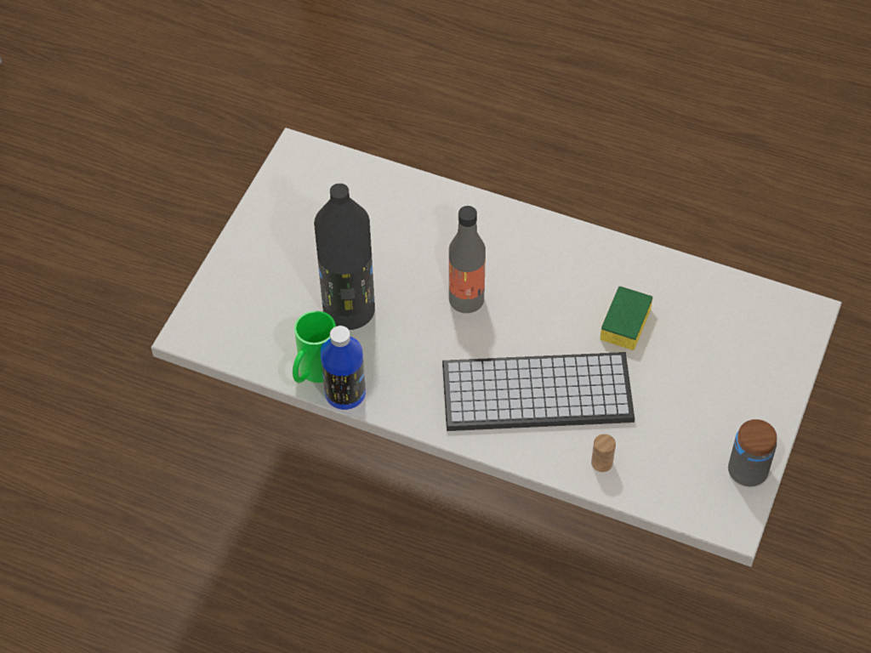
distance to the surface at [808, 262] minus distance to the surface at [574, 400] = 1.09 m
the sponge seen at [626, 318] range from camera = 2.85 m
estimated depth of the surface at [296, 415] = 3.65 m
distance from the cylinder seen at [603, 452] to the sponge seen at [626, 318] = 0.28 m
the surface at [621, 408] compared to the surface at [829, 256], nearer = the surface at [621, 408]
the bottle seen at [343, 370] to the surface at [296, 415] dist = 0.97 m
